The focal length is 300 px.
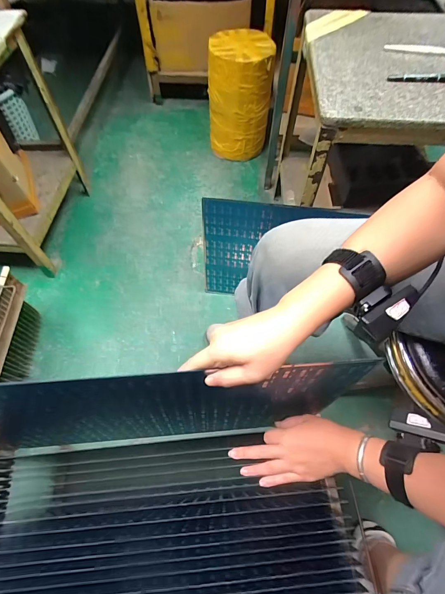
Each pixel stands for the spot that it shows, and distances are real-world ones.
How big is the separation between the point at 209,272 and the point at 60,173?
1.935 feet

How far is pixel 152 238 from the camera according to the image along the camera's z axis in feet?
3.473

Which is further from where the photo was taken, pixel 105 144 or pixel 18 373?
pixel 105 144

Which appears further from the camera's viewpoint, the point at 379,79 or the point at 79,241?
the point at 79,241

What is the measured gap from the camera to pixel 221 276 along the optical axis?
89.0 centimetres

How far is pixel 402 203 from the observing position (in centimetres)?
31.2

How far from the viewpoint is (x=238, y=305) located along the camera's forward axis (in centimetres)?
59.0

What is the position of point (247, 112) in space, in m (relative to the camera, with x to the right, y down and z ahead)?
(0.085, -0.632, 1.106)

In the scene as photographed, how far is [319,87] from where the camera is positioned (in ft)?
1.882

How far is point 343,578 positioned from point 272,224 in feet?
2.307

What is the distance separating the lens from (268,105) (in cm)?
114.2

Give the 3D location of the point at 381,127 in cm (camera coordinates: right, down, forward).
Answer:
(27.1, -28.9, 54.7)

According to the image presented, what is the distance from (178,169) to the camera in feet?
4.010

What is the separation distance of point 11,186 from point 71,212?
0.917 feet

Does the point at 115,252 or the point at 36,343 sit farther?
the point at 115,252

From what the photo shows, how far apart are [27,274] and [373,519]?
1.159m

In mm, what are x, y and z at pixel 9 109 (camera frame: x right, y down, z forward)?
(-728, -633, 1080)

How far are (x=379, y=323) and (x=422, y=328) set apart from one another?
20.2 centimetres

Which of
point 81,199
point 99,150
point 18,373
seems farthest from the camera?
point 99,150

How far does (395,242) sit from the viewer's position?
304 millimetres

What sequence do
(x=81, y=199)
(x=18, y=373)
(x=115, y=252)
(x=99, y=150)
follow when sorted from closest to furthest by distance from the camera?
1. (x=18, y=373)
2. (x=115, y=252)
3. (x=81, y=199)
4. (x=99, y=150)

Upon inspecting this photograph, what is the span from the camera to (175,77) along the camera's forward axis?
135.7cm

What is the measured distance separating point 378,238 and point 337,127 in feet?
1.110
